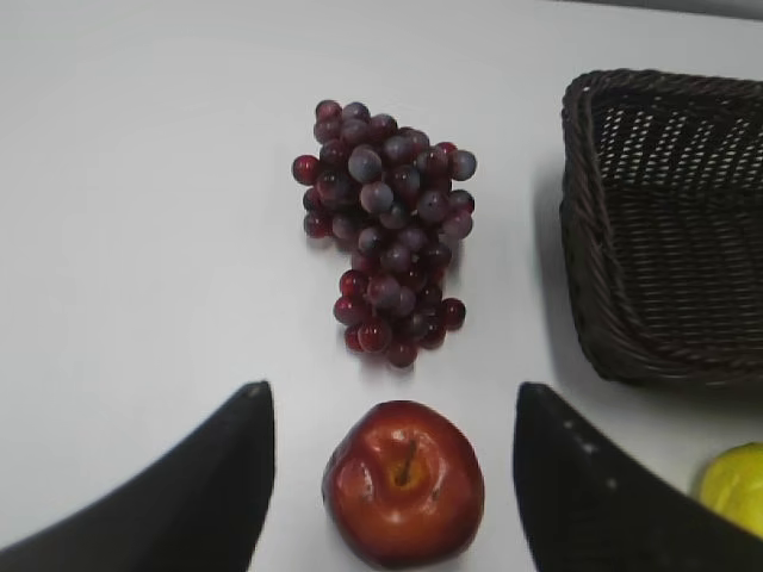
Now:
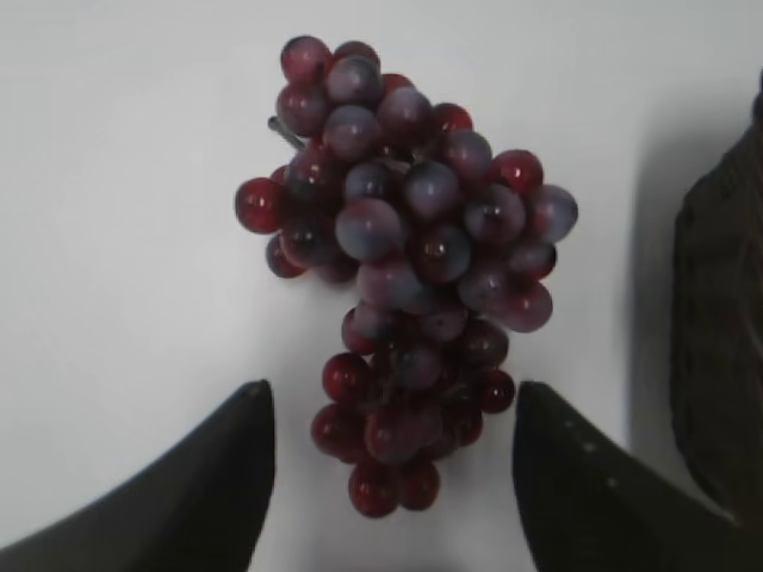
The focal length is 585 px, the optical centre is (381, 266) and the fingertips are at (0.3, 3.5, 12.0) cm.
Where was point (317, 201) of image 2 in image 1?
[337, 163]
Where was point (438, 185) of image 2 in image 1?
[400, 146]
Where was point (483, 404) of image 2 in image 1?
[445, 322]
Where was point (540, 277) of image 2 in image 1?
[465, 210]
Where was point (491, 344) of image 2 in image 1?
[440, 252]
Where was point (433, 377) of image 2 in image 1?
[406, 266]
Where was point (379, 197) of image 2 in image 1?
[371, 149]
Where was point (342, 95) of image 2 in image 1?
[349, 117]
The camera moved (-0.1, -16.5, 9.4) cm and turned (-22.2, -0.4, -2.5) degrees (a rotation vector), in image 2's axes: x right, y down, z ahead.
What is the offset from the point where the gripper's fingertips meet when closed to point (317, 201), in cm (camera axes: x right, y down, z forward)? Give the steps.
Match in image 1: (337, 163)
Lens distortion: small
With the camera's turn undone = (337, 163) rotated by (22.2, 0.4, 2.5) degrees = (345, -104)
Disparity in y = -104 − 201 = -305 px
Pixels from centre = -104 − 266 = -370 px
Depth = (focal length × move down − pixels from centre × move ahead) ÷ disparity = (585 × (-16.5) − (-370) × 9.4) ÷ (-305) = (-9652.5 − (-3478)) ÷ (-305) = -6174.5 ÷ (-305) = 20.2 cm
Right of the camera = (x − centre x) × depth ÷ focal length = (317 − 381) × 20.2 ÷ 585 = -2.2 cm
Down from the camera = (y − centre y) × depth ÷ focal length = (201 − 266) × 20.2 ÷ 585 = -2.2 cm
From the fingertips = (right, down, depth) − fingertips = (-2.2, -2.2, 20.2) − (0.3, 3.5, 12.0) = (-2.5, -5.7, 8.2) cm
Is that point where the fingertips would close? no
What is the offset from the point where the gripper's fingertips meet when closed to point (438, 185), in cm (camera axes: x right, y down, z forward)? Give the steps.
Match in image 1: (400, 146)
Lens distortion: small
With the camera's turn undone = (400, 146) rotated by (22.2, 0.4, 2.5) degrees = (420, -124)
Disparity in y = -124 − 185 = -309 px
Pixels from centre = -124 − 266 = -390 px
Depth = (focal length × move down − pixels from centre × move ahead) ÷ disparity = (585 × (-16.5) − (-390) × 9.4) ÷ (-309) = (-9652.5 − (-3666)) ÷ (-309) = -5986.5 ÷ (-309) = 19.4 cm
Right of the camera = (x − centre x) × depth ÷ focal length = (438 − 381) × 19.4 ÷ 585 = 1.9 cm
Down from the camera = (y − centre y) × depth ÷ focal length = (185 − 266) × 19.4 ÷ 585 = -2.7 cm
From the fingertips = (right, down, depth) − fingertips = (1.9, -2.7, 19.4) − (0.3, 3.5, 12.0) = (1.6, -6.2, 7.4) cm
Is that point where the fingertips would close? no
